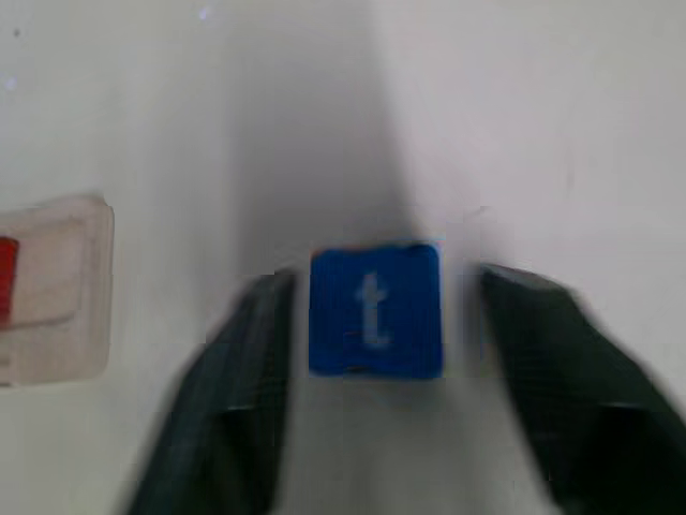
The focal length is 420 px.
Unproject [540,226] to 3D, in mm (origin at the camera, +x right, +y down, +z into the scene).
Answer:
(52, -8, 108)

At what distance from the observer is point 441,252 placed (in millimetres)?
113

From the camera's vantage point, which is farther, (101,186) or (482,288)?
(101,186)

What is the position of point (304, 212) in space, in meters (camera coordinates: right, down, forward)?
(-0.010, -0.013, 0.128)

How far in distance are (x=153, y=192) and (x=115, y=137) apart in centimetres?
3.0

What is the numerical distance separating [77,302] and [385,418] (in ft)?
0.347

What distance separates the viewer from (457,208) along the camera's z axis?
115 mm

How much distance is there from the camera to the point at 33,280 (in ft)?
0.468

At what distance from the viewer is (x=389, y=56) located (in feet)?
0.439

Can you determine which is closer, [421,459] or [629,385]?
[629,385]

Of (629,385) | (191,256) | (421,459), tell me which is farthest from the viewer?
(191,256)

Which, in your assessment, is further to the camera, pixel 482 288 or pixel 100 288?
pixel 100 288

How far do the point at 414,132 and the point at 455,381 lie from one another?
0.071 m

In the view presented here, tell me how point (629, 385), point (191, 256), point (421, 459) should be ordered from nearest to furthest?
point (629, 385) < point (421, 459) < point (191, 256)

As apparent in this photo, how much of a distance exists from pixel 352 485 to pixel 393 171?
83 millimetres

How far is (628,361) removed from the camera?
6.7 cm

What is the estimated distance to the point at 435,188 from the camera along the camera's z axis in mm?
118

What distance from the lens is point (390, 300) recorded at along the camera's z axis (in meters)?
0.101

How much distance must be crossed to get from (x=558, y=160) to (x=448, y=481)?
85mm

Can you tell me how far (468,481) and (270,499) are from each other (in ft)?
0.144

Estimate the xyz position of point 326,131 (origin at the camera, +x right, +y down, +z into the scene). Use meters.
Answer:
(-0.003, -0.039, 0.133)

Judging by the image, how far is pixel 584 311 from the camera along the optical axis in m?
0.074

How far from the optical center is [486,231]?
0.111 metres
